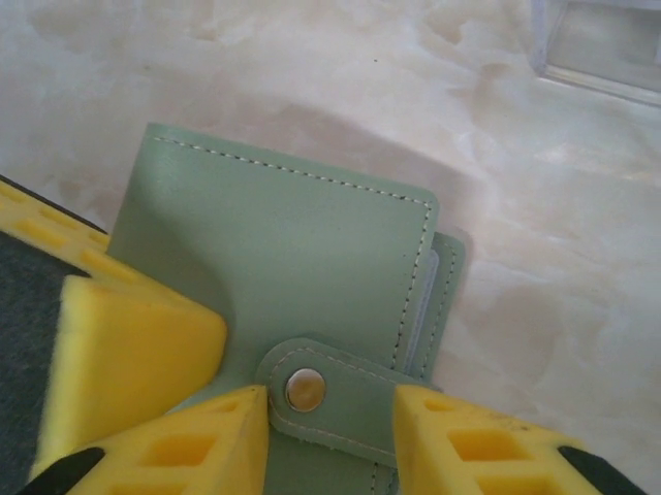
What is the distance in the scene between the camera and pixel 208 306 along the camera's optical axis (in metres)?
0.092

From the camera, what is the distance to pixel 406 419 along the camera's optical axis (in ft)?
0.249

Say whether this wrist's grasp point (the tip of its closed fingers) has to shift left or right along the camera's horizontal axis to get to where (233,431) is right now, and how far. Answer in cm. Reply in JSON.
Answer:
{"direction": "left", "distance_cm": 1.7}

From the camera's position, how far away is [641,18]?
0.399ft

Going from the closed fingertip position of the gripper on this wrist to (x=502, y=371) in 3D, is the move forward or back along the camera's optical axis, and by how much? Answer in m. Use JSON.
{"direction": "forward", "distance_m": 0.017}

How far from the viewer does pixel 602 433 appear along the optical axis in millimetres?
104

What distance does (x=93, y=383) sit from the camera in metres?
0.063

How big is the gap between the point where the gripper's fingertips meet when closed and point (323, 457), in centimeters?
1.2

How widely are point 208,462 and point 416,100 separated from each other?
11.6 centimetres

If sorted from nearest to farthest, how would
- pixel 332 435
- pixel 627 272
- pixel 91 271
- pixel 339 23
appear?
pixel 91 271
pixel 332 435
pixel 627 272
pixel 339 23

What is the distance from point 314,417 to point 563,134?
106 mm

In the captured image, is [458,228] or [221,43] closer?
[458,228]

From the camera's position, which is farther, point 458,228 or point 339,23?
point 339,23

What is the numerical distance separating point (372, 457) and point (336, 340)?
0.089 feet

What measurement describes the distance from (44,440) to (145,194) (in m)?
0.050

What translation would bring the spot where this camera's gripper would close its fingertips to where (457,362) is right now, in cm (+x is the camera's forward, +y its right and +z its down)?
(2.0, 3.5, -0.4)

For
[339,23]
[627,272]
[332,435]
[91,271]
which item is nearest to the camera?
[91,271]

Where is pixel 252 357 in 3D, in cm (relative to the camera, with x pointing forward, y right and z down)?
(9.3, -1.8, 2.4)

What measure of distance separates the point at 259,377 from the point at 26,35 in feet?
0.586

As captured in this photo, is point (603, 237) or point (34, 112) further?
point (34, 112)

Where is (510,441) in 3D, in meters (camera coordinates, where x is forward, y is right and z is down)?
(0.066, 0.029, 0.031)

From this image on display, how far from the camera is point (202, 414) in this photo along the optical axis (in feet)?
0.248

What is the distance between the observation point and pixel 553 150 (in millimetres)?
119

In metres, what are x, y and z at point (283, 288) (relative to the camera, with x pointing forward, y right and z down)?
(0.093, -0.011, 0.008)

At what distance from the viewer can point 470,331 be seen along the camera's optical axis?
0.114 m

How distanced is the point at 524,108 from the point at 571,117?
1.4 centimetres

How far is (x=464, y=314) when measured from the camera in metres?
0.115
